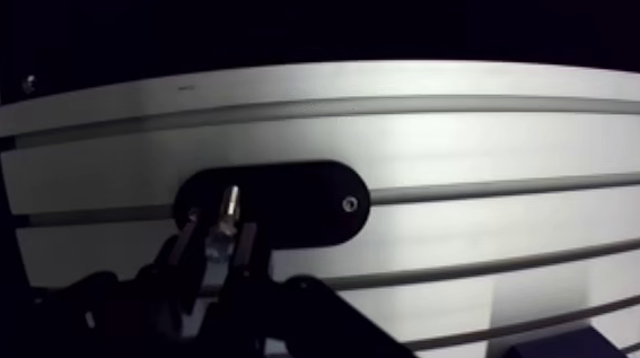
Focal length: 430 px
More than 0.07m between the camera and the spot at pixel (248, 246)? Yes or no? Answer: Yes
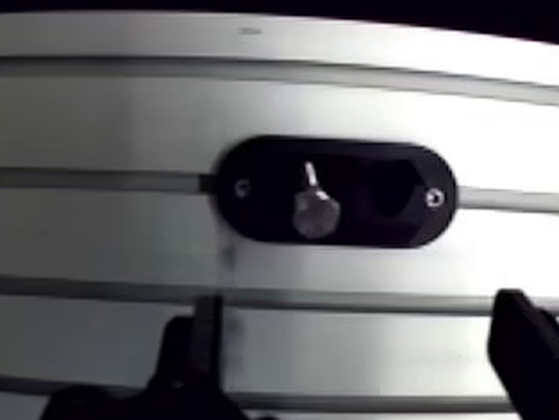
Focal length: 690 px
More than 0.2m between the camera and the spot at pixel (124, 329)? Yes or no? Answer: Yes
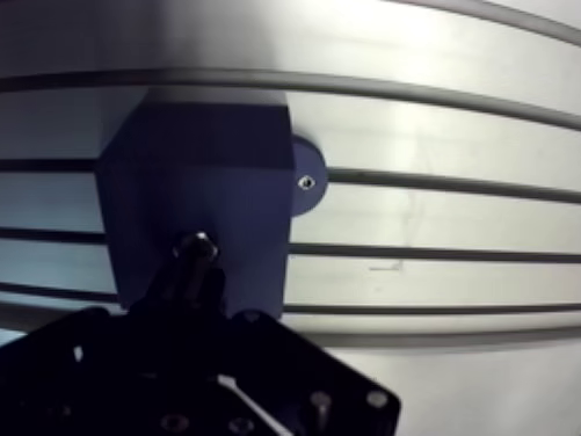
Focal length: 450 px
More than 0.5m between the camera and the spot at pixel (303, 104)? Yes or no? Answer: No
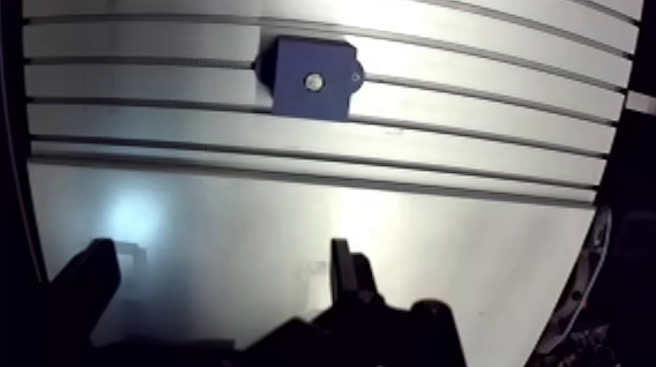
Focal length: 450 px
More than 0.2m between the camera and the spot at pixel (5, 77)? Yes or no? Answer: Yes
